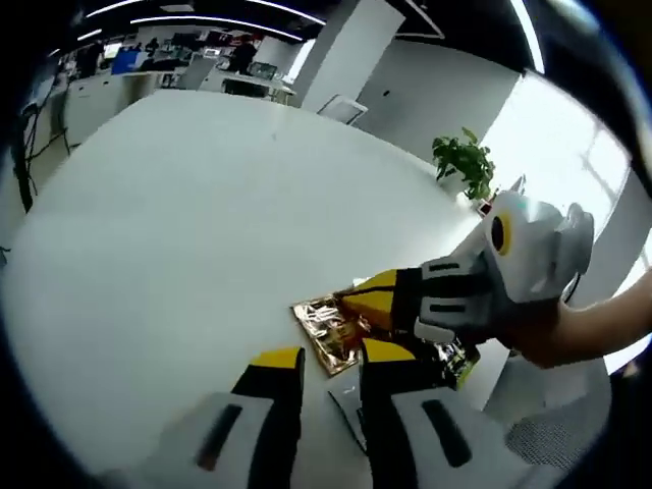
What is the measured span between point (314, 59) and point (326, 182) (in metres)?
2.88

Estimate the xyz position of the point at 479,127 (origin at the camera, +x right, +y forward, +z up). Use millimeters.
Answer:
(1775, 1821, 1381)

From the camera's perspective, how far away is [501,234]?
102 mm

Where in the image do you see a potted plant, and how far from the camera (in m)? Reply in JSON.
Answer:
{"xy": [464, 163], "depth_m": 0.788}

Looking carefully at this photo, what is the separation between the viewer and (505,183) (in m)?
1.74

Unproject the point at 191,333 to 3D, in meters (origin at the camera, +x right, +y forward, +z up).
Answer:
(-0.095, 0.114, -0.061)

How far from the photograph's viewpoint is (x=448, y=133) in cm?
214.9

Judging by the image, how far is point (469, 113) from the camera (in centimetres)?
187.2

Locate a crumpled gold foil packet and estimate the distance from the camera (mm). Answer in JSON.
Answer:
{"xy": [324, 331], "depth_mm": 159}

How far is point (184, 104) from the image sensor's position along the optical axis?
1.455 feet

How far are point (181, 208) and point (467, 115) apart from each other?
295.5cm

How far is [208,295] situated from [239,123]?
0.48 m

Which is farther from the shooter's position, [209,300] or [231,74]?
[231,74]

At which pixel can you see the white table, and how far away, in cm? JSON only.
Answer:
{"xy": [183, 224], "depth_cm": 17.4}

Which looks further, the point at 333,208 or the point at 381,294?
the point at 333,208

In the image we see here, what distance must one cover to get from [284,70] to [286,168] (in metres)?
5.86

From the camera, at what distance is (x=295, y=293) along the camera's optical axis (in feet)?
0.58

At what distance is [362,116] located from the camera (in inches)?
124.80

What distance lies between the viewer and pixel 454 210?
2.258 ft

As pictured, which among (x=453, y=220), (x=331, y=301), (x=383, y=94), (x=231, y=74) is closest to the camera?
(x=331, y=301)
